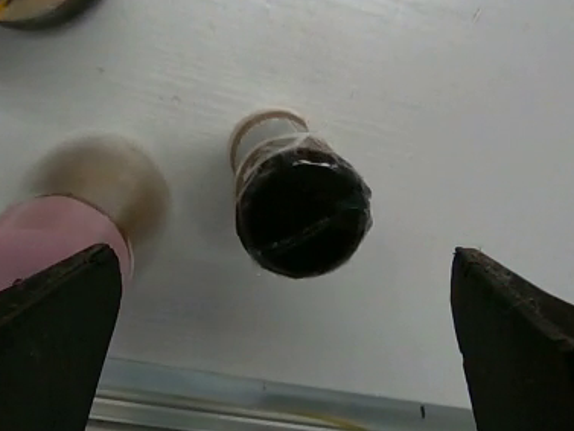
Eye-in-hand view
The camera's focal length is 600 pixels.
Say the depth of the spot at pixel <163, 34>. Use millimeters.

258 millimeters

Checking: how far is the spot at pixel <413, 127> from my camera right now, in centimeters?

28.2 centimeters

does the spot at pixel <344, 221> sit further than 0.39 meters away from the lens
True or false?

false

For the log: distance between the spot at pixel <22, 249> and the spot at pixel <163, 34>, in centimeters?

12.6 centimeters

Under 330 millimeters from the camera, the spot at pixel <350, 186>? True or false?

true

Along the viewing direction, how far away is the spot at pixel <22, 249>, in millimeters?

171 millimeters

